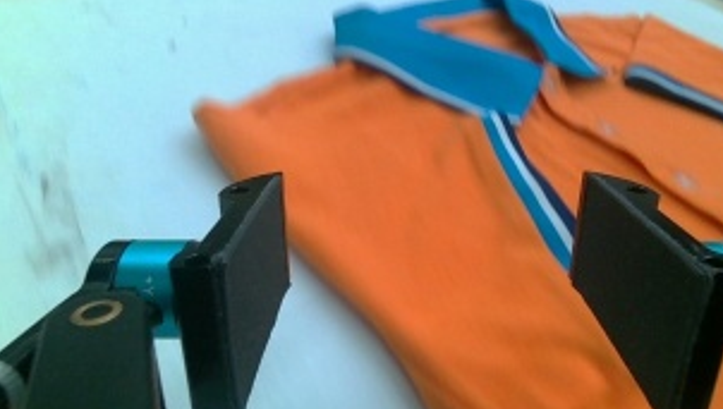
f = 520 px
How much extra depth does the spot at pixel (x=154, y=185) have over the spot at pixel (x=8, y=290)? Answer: Roughly 45 mm farther from the camera.
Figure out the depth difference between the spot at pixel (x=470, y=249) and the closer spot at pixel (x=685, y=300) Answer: Roughly 142 mm.
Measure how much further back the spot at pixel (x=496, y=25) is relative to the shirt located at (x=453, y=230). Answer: I'd say 151 mm.
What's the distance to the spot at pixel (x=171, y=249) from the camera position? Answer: 83 mm, roughly.
